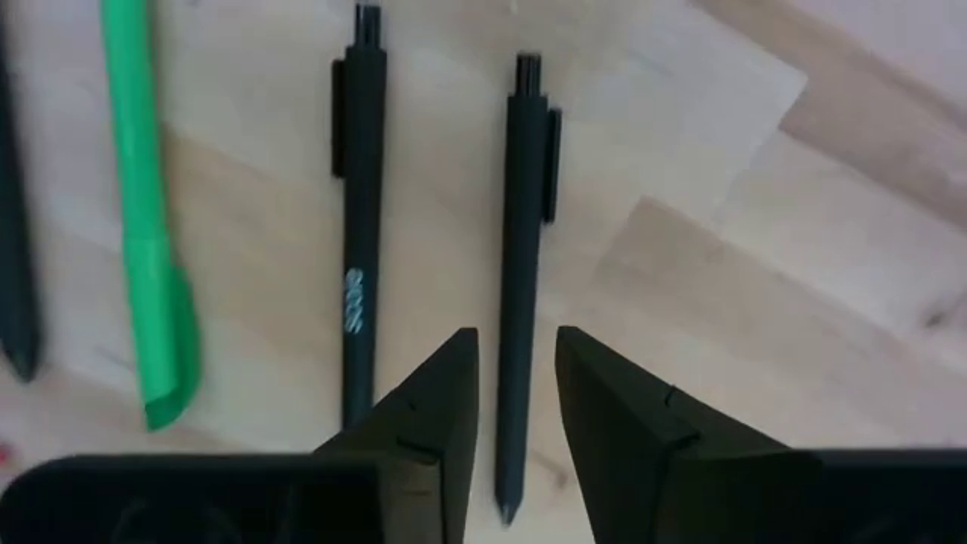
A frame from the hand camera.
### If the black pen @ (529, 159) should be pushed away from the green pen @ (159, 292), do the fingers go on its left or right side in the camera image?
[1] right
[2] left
[2] left

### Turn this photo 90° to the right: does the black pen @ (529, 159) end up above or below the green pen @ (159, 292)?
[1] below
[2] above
[1] below

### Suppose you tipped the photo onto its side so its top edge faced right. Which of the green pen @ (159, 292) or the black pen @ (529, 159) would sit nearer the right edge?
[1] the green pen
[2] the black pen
[2] the black pen

